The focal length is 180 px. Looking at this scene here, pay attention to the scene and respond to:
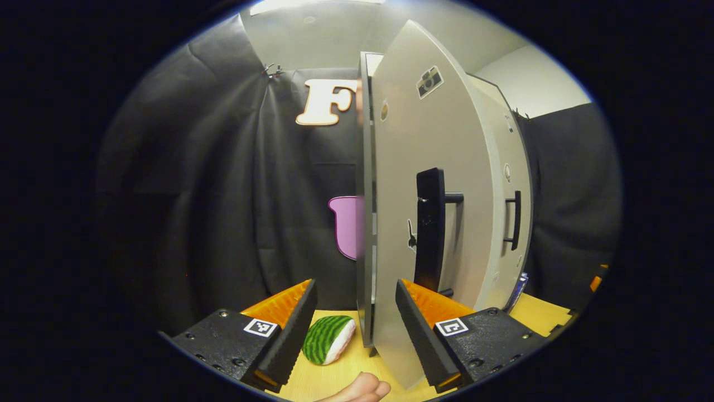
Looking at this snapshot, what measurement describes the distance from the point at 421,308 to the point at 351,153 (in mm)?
627

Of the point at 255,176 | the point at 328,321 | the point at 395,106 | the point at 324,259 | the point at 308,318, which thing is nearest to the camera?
the point at 308,318

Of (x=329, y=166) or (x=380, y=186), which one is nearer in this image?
(x=380, y=186)

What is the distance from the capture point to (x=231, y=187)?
470mm

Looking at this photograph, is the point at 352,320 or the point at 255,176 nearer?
the point at 352,320

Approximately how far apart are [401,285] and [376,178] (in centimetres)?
23.5

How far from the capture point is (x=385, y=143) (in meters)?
0.287

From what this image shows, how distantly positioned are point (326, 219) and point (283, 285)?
1.165ft

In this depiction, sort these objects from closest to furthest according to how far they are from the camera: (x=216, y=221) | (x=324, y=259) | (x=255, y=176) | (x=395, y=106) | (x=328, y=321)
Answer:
(x=395, y=106) → (x=216, y=221) → (x=328, y=321) → (x=255, y=176) → (x=324, y=259)

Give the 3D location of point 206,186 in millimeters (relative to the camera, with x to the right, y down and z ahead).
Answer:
(-410, -54, 357)

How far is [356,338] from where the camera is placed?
0.463 m

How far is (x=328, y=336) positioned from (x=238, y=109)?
34.46 inches

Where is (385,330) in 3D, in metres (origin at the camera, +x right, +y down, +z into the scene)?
(0.060, 0.293, 0.276)

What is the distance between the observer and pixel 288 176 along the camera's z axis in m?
0.624

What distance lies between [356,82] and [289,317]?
86.5cm

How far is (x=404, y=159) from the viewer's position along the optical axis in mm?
235

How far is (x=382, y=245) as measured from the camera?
30.4 centimetres

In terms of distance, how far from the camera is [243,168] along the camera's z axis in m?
0.520

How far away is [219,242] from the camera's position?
406 millimetres

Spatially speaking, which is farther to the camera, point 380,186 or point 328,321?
point 328,321

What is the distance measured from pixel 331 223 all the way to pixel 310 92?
0.630 meters

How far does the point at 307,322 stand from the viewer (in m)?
0.092

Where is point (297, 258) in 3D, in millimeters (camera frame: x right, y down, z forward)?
(-231, 242, 641)
